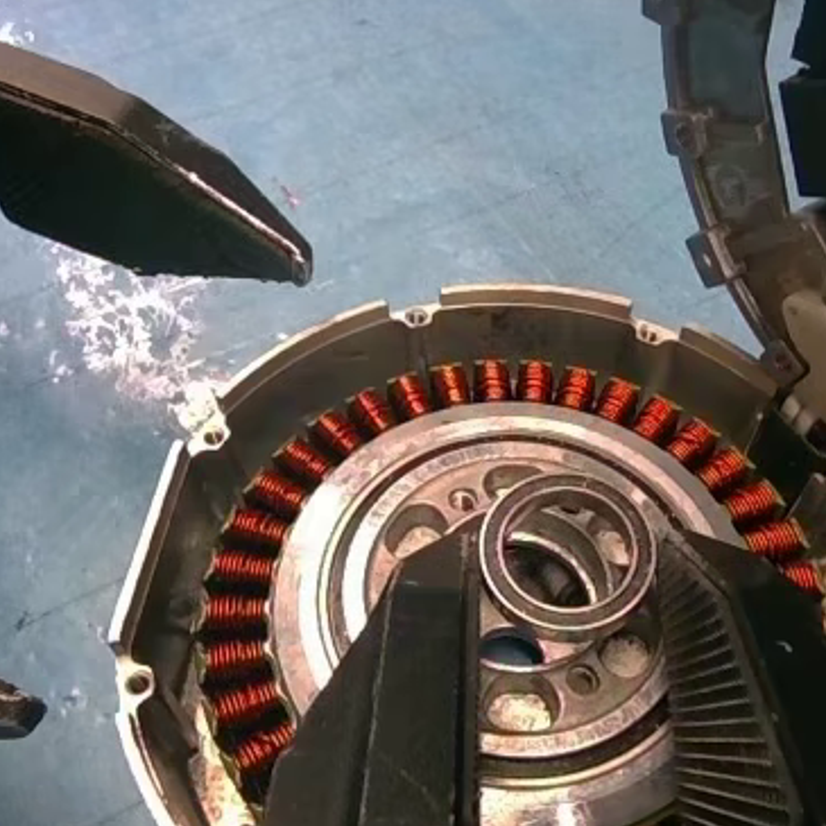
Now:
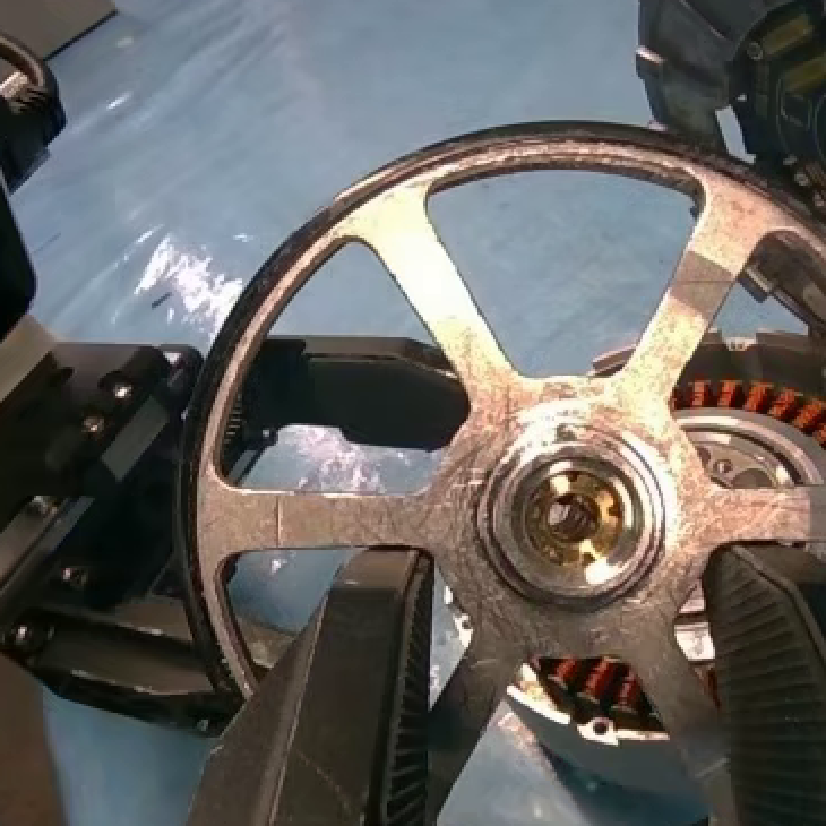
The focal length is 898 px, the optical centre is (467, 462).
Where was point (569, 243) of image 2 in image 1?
[435, 103]
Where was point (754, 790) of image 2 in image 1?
on the gripper
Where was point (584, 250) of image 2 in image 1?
[454, 119]
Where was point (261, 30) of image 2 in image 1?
out of view
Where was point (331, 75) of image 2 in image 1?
out of view
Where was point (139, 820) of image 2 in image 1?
out of view
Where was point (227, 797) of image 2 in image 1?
on the gripper
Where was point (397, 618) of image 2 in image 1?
on the gripper
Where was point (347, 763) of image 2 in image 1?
on the gripper
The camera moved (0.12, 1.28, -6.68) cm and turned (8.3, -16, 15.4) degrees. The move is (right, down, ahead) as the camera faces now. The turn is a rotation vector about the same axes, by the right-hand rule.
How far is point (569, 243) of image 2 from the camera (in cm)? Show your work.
Same point in image 1: (435, 103)
Lens distortion: small
With the camera's turn undone = (435, 103) rotated by (-8.3, 16, -15.4) degrees = (607, 229)
Parallax in x = 607 - 569 = 38 px
Pixels from centre = 607 - 467 = 140 px
Depth = (focal length * move right - pixels from centre * move ahead) / parallax = (898 * 0.12 - 140 * (-6.68)) / 38 = (107.76 - (-935.2)) / 38 = 1042.96 / 38 = 27.4 cm
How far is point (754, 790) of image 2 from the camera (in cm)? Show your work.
Same point in image 1: it moves with the camera, so can't triangulate
Depth ~ 8.1 cm
